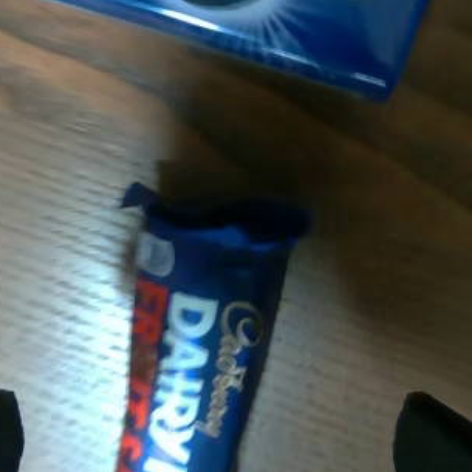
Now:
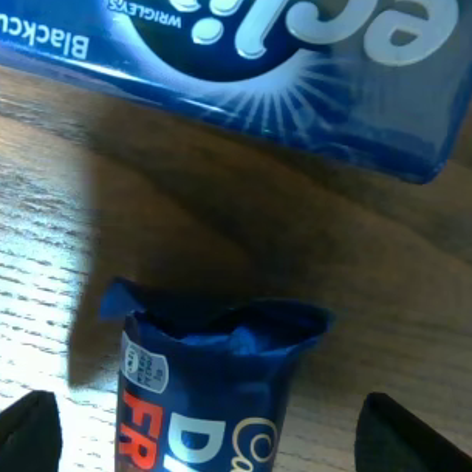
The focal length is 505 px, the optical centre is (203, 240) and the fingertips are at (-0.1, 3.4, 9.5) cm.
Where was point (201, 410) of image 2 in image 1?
[197, 291]
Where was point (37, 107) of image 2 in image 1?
[85, 47]
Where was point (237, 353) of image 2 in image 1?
[228, 244]
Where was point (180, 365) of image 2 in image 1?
[182, 252]
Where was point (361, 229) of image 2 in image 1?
[345, 156]
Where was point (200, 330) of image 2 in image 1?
[199, 223]
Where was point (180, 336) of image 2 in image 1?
[182, 227]
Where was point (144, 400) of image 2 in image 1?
[152, 283]
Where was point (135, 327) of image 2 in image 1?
[147, 220]
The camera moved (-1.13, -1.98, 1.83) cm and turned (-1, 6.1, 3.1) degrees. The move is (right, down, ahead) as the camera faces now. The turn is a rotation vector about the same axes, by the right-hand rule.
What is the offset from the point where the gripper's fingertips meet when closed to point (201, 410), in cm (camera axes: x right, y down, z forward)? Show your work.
In image 1: (197, 291)
Lens distortion: small
With the camera's turn undone = (197, 291) rotated by (1, -6.1, -3.1) degrees = (146, 284)
Parallax in y = 284 - 410 = -126 px
Pixels from centre = 284 - 240 = 44 px
Depth = (focal length · move down - pixels from centre · move ahead) / parallax = (505 · (-1.98) - 44 · 1.83) / (-126) = (-999.9 - 80.52) / (-126) = -1080.42 / (-126) = 8.6 cm
Right of the camera = (x - centre x) · depth / focal length = (201 - 203) · 8.6 / 505 = 0.0 cm
Down from the camera = (y - centre y) · depth / focal length = (410 - 240) · 8.6 / 505 = 2.9 cm
Offset = (right, down, depth) - fingertips = (0.0, 2.9, 8.6) - (-0.1, 3.4, 9.5) = (0.1, -0.5, -0.9) cm
Between the fingers? yes
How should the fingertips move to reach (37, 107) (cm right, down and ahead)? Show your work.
In image 1: (85, 47)
Lens distortion: small
With the camera's turn undone = (85, 47) rotated by (1, -6.1, -3.1) degrees = (15, 39)
Parallax in y = 39 - 107 = -68 px
Pixels from centre = 39 - 240 = -201 px
Depth = (focal length · move down - pixels from centre · move ahead) / parallax = (505 · (-1.98) - (-201) · 1.83) / (-68) = (-999.9 - (-367.83)) / (-68) = -632.07 / (-68) = 9.3 cm
Right of the camera = (x - centre x) · depth / focal length = (37 - 203) · 9.3 / 505 = -3.1 cm
Down from the camera = (y - centre y) · depth / focal length = (107 - 240) · 9.3 / 505 = -2.4 cm
Offset = (right, down, depth) - fingertips = (-3.1, -2.4, 9.3) - (-0.1, 3.4, 9.5) = (-3.0, -5.8, -0.2) cm
Between the fingers? no
